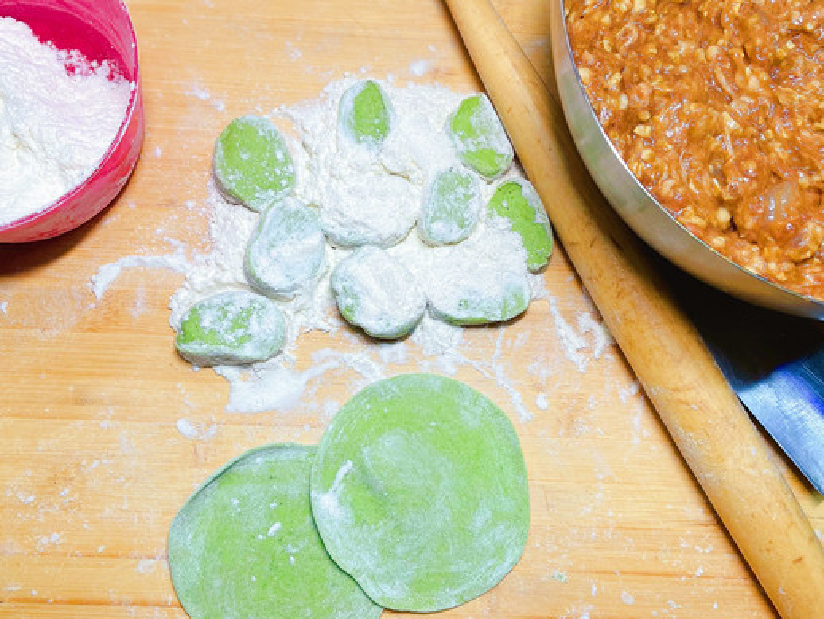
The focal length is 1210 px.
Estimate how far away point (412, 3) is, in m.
0.499
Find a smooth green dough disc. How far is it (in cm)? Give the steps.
Location: (422, 492)
Opposite edges: (396, 376), (446, 608)
Apparent span = sqrt((446 - 396)^2 + (608 - 376)^2) = 237 px
Real span: about 9.0 cm
Distance = focal length * real span / apparent span = 1210 * 9.0 / 237 = 45.9 cm
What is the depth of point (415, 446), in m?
0.464
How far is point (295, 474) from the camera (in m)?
0.462
